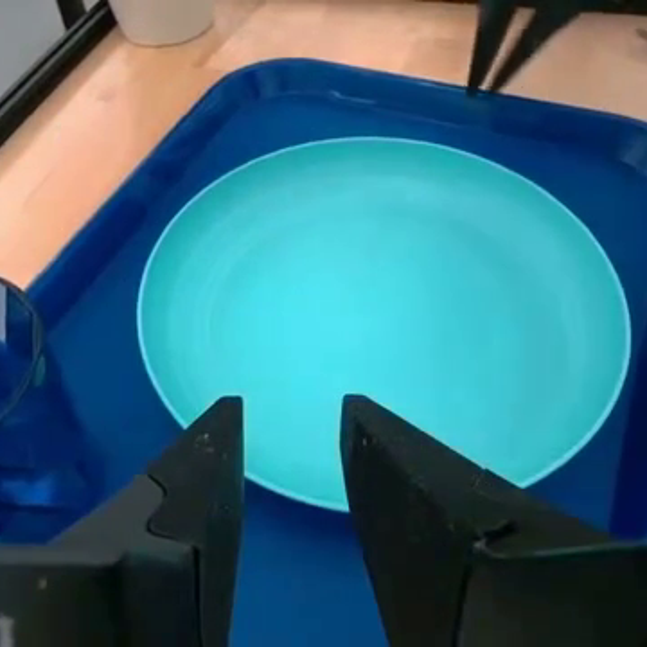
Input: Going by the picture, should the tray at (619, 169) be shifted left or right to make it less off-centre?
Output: Left.
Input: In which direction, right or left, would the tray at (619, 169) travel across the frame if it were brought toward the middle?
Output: Left.
